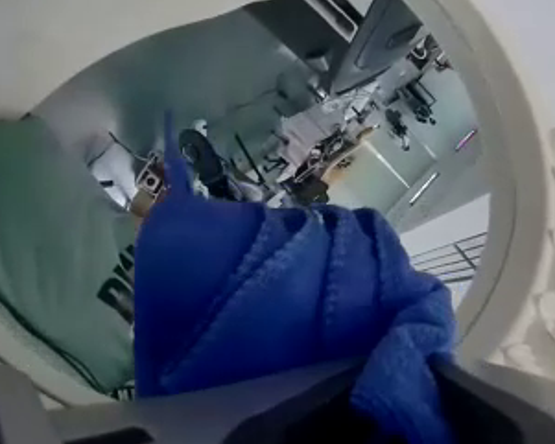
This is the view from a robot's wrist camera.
What distance is the spot at (262, 297) from the camera at (millimeters)? Just the number.
Answer:
112
Estimate the camera's range to the spot at (375, 330). I need it in millimeters. Just the number.
Answer:
99
What's the camera depth reading for the spot at (354, 398) (millimeters)? Just the number.
Answer:
78
Looking at this photo, what's the depth of the spot at (502, 408) (millimeters)? Just the number.
Answer:
47
Let me know the depth of the spot at (340, 339). I need it in millimeters. Just the number.
Answer:
103
Estimate the distance between the camera and the spot at (421, 301). I need it in millimeters. Just the number.
Answer:
94
Does the spot at (375, 321) fall at a range of less than 50mm from the camera? Answer yes or no.
Answer:
no
